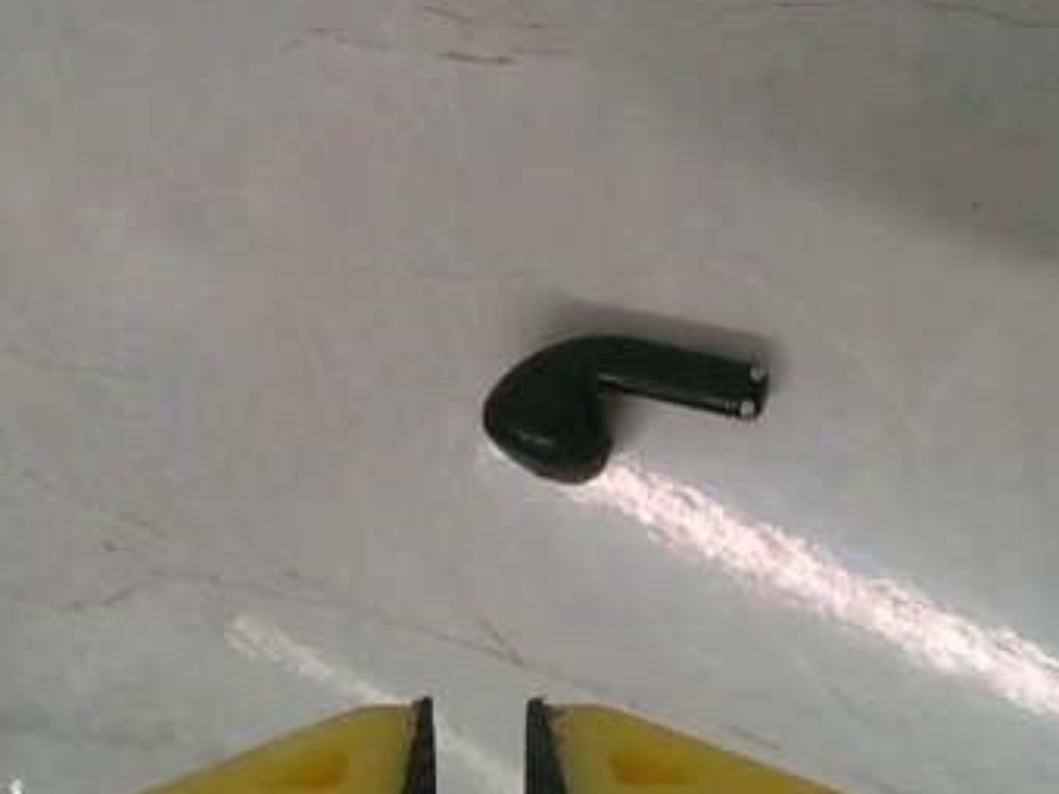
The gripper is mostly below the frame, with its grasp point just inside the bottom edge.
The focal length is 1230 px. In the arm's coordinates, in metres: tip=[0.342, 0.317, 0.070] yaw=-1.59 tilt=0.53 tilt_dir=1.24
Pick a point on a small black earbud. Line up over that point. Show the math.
Small black earbud: pixel (546, 418)
Where the gripper would land: (720, 477)
Gap right in the image ≈ -0.017 m
Gap up in the image ≈ 0.008 m
Image right, in the arm's axes = (cos(yaw), sin(yaw)) = (cos(-1.59), sin(-1.59)) = (-0.019, -1.000)
Image up, in the arm's axes = (-sin(yaw), cos(yaw)) = (1.000, -0.019)
Move = gap right · image right + gap up · image up = -0.017 · (-0.019, -1.000) + 0.008 · (1.000, -0.019) = (0.008, 0.017) m
New position = tip + move = (0.342, 0.317) + (0.008, 0.017) = (0.350, 0.334) m
Distance to move = √(0.008² + 0.017²) = 0.019 m
Lined up before moving (within 0.02 m)? 0.019 < 0.02, so yes
